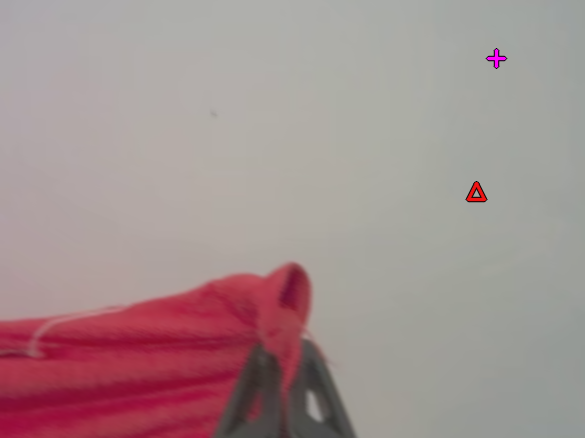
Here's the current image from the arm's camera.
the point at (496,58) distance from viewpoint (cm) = 32
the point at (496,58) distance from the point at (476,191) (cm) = 8
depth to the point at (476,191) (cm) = 33
